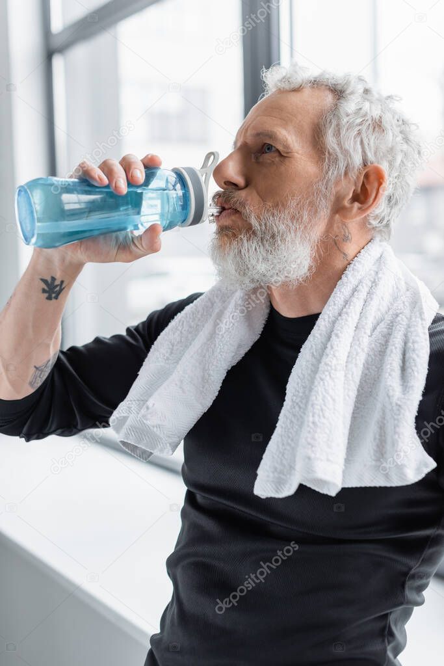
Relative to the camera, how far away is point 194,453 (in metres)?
0.91

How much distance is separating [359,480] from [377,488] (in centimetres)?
4

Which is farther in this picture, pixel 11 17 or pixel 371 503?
pixel 11 17

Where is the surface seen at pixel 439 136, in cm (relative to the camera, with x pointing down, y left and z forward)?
(-36, -39, 112)

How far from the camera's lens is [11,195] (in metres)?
2.17

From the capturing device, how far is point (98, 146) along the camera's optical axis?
2113mm

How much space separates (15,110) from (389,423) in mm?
1880

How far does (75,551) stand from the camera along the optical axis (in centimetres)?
141

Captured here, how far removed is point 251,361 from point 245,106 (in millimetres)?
759

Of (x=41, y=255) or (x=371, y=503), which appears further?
(x=41, y=255)

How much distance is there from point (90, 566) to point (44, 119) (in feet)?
5.18

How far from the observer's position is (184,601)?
0.87 meters

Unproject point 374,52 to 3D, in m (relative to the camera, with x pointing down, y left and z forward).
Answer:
(-0.56, -0.31, 1.24)

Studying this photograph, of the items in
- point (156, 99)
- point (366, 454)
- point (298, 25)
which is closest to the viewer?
point (366, 454)

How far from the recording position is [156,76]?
6.19 feet

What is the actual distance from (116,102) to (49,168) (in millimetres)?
369

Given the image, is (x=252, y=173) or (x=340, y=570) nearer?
(x=340, y=570)

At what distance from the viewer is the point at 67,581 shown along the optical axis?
1.30 meters

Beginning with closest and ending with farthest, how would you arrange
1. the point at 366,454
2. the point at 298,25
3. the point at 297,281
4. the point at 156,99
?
the point at 366,454 → the point at 297,281 → the point at 298,25 → the point at 156,99

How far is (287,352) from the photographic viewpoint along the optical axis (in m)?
0.91

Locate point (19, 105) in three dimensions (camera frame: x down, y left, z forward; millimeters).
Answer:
(-787, 700, 2133)

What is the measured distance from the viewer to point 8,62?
209cm

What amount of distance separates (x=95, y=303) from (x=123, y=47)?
2.82ft
